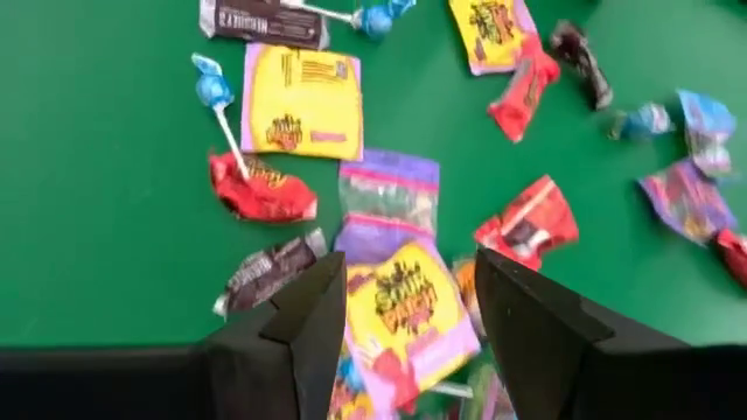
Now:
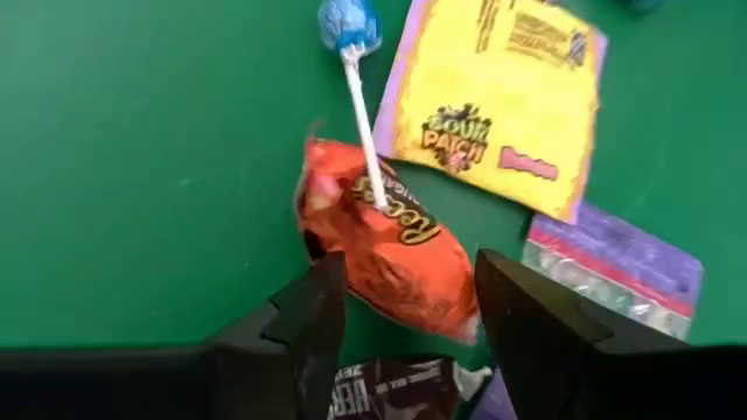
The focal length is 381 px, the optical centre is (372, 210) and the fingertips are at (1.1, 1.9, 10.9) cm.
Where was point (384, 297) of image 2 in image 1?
[265, 216]
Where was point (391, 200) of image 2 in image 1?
[257, 171]
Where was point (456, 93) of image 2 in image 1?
[280, 110]
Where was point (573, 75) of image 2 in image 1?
[342, 84]
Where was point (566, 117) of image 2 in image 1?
[343, 107]
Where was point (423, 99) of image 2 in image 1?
[262, 118]
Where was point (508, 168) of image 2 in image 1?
[317, 141]
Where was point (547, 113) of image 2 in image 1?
[332, 108]
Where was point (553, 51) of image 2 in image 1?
[327, 76]
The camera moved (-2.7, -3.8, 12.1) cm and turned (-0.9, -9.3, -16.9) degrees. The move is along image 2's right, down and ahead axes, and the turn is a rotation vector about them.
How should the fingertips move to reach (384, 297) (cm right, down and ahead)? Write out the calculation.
Same point in image 1: (265, 216)
Lens distortion: small
Corrected for the turn = (265, 216) rotated by (0.9, 9.3, 16.9) degrees = (332, 188)
Parallax in y = 188 - 297 = -109 px
Pixels from centre = 188 - 210 = -22 px
Depth = (focal length * move down - pixels from centre * move ahead) / parallax = (381 * (-3.8) - (-22) * 12.1) / (-109) = (-1447.8 - (-266.2)) / (-109) = -1181.6 / (-109) = 10.8 cm
Right of the camera = (x - centre x) * depth / focal length = (384 - 372) * 10.8 / 381 = 0.3 cm
Down from the camera = (y - centre y) * depth / focal length = (297 - 210) * 10.8 / 381 = 2.5 cm
Offset = (right, down, depth) - fingertips = (0.3, 2.5, 10.8) - (1.1, 1.9, 10.9) = (-0.8, 0.6, -0.1) cm
Is that point where the fingertips would close? yes
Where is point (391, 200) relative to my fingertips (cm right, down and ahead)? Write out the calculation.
Same point in image 1: (257, 171)
Lens distortion: small
Corrected for the turn = (257, 171) rotated by (0.9, 9.3, 16.9) degrees = (337, 144)
Parallax in y = 144 - 200 = -56 px
Pixels from centre = 144 - 210 = -66 px
Depth = (focal length * move down - pixels from centre * move ahead) / parallax = (381 * (-3.8) - (-66) * 12.1) / (-56) = (-1447.8 - (-798.6)) / (-56) = -649.2 / (-56) = 11.6 cm
Right of the camera = (x - centre x) * depth / focal length = (391 - 372) * 11.6 / 381 = 0.6 cm
Down from the camera = (y - centre y) * depth / focal length = (200 - 210) * 11.6 / 381 = -0.3 cm
Offset = (right, down, depth) - fingertips = (0.6, -0.3, 11.6) - (1.1, 1.9, 10.9) = (-0.5, -2.2, 0.7) cm
Is that point where the fingertips would close? maybe
